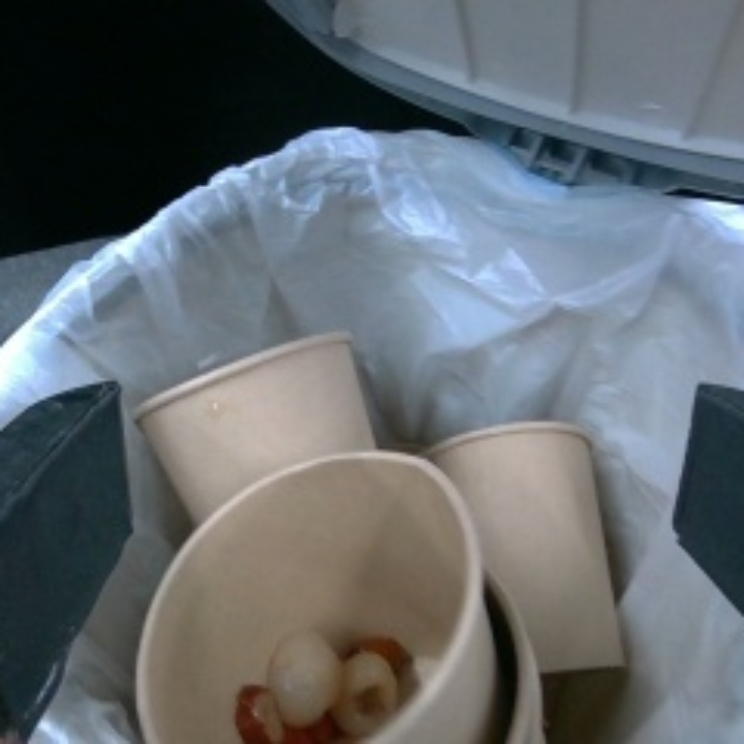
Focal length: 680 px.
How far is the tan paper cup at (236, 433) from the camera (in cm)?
20.4
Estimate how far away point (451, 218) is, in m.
0.228
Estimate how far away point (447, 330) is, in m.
0.252
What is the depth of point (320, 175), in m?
0.231
